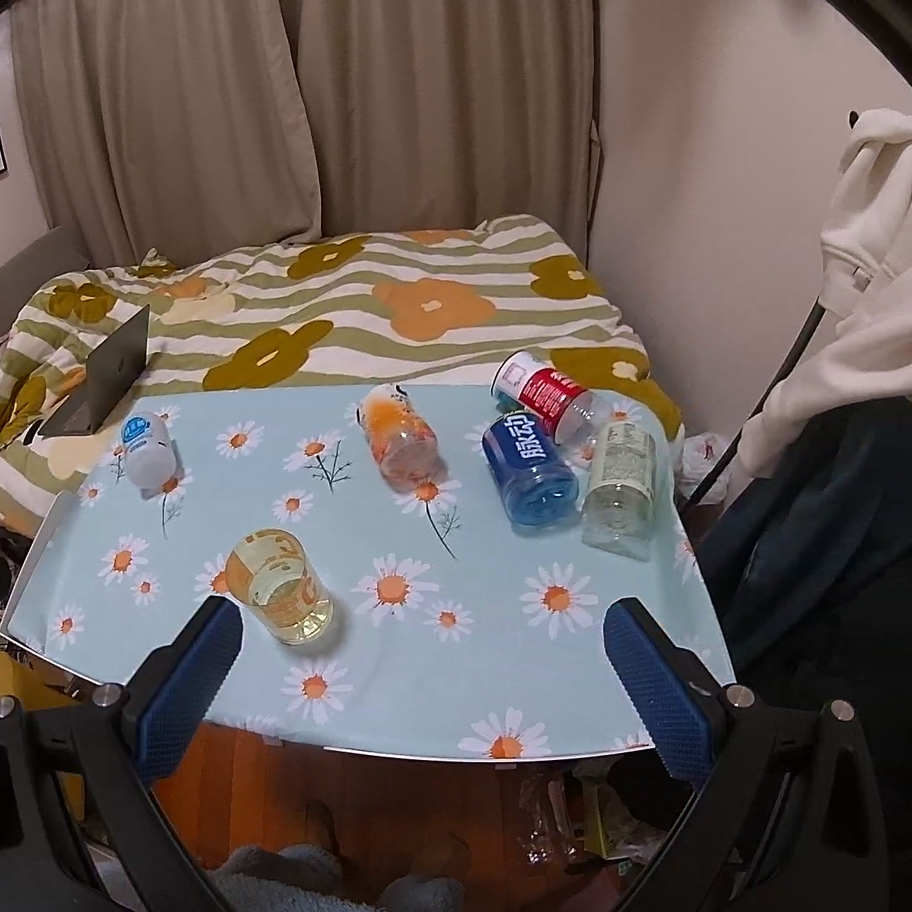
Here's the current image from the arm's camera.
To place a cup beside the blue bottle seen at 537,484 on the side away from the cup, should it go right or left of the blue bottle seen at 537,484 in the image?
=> Right
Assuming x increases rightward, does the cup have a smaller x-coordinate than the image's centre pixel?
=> Yes
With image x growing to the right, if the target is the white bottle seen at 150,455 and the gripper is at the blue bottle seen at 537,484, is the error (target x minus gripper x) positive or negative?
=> Negative
